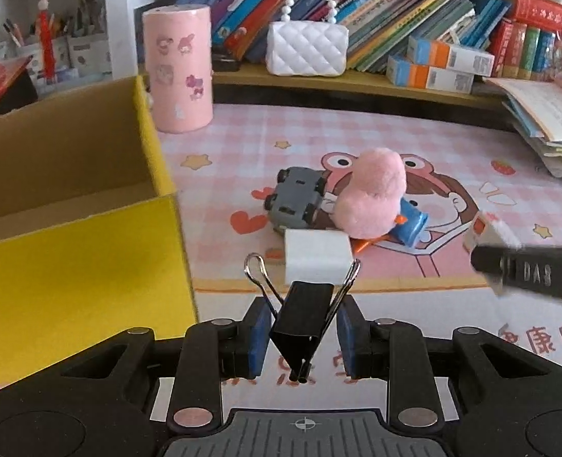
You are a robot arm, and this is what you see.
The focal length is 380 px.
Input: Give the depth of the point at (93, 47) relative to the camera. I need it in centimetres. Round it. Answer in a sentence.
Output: The estimated depth of the point at (93, 47) from the camera is 65 cm.
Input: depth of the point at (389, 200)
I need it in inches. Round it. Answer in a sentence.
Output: The distance from the camera to the point at (389, 200) is 12 in.
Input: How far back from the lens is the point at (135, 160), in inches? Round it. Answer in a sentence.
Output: The camera is separated from the point at (135, 160) by 14 in.
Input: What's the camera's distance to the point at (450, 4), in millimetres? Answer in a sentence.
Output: From where the picture was taken, the point at (450, 4) is about 527 mm away.
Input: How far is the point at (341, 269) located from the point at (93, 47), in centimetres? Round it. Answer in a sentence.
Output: distance from the point at (341, 269) to the point at (93, 47) is roughly 69 cm
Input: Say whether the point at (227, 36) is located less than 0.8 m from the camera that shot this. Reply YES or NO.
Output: YES
